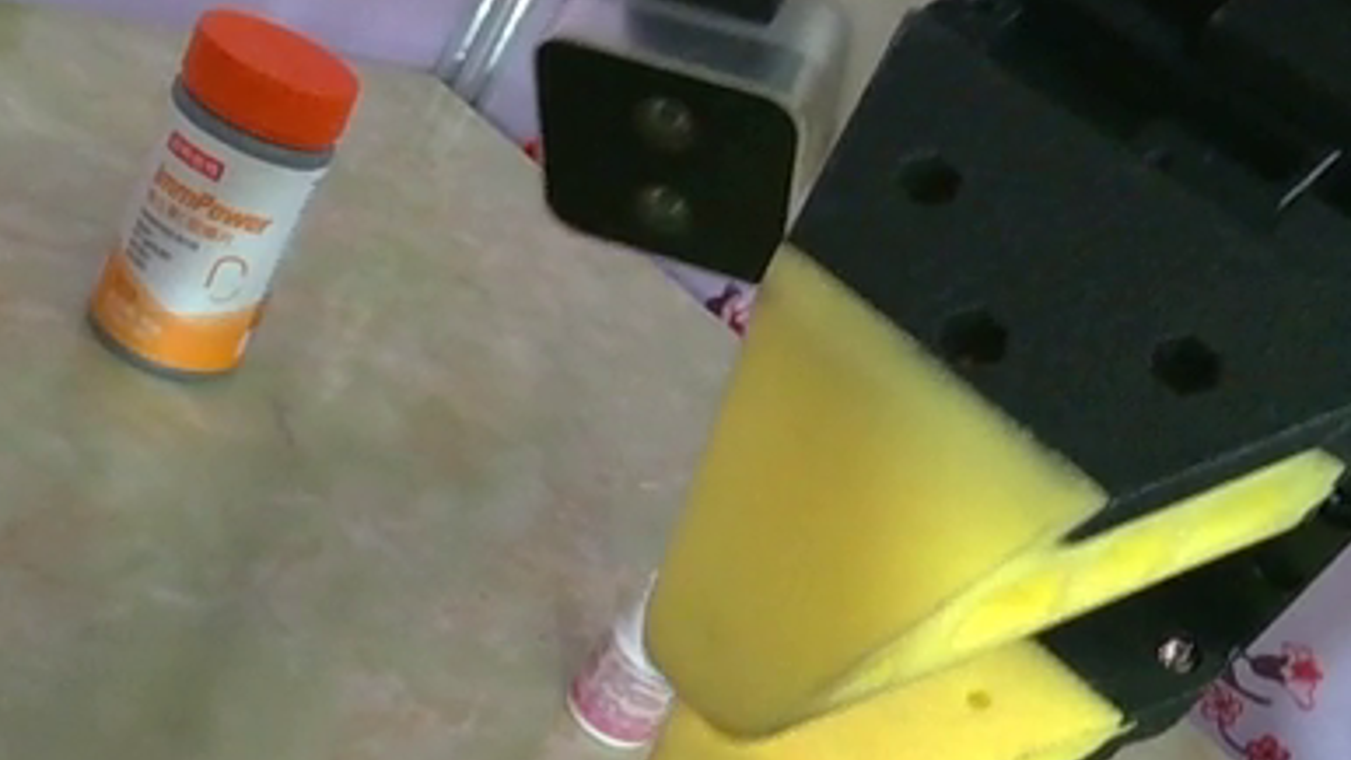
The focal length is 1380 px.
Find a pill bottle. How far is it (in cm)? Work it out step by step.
Pixel: (264, 96)
Endpoints: (144, 366), (290, 32)
Apparent size = sqrt((290 - 144)^2 + (366 - 32)^2) = 365 px
Actual size: about 11.5 cm
Depth = focal length * actual size / apparent size = 1380 * 11.5 / 365 = 43.5 cm
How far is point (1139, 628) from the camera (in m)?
0.185
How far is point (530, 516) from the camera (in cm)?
49.7
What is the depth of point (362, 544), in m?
0.430
